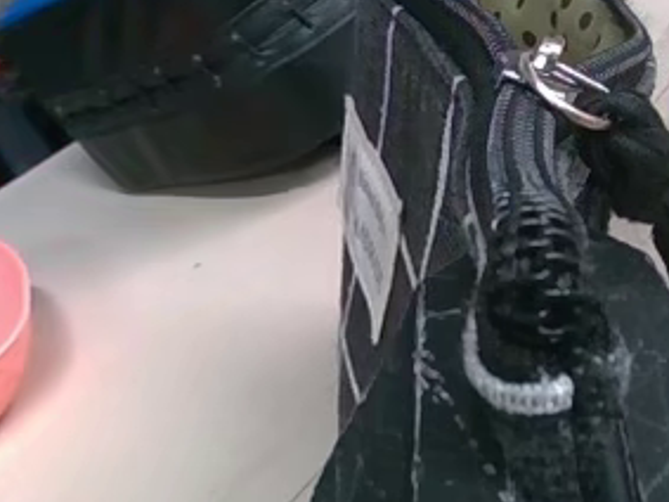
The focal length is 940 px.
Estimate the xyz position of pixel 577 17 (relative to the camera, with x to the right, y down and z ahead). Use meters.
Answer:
(0.040, -0.038, 0.150)

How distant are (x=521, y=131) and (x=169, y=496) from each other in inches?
8.58

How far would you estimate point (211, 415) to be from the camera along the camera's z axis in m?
0.31

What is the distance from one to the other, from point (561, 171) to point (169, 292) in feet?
1.09

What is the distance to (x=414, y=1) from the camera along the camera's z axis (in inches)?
5.27

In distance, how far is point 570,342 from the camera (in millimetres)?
66

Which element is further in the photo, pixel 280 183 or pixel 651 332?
pixel 280 183

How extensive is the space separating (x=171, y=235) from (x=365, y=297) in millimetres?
305

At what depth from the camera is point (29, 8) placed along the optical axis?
450 millimetres

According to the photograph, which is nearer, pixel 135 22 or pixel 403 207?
pixel 403 207

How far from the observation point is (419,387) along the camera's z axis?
68 millimetres

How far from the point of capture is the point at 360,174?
16.7cm

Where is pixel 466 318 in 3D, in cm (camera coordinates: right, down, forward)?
(1.0, 0.5, 7.2)

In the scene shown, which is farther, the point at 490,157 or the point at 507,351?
the point at 490,157

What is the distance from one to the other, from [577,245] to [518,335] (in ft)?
0.03

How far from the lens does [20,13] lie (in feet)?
1.50

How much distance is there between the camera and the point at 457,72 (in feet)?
0.37

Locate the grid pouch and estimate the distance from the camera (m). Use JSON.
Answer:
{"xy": [499, 299], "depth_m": 0.070}
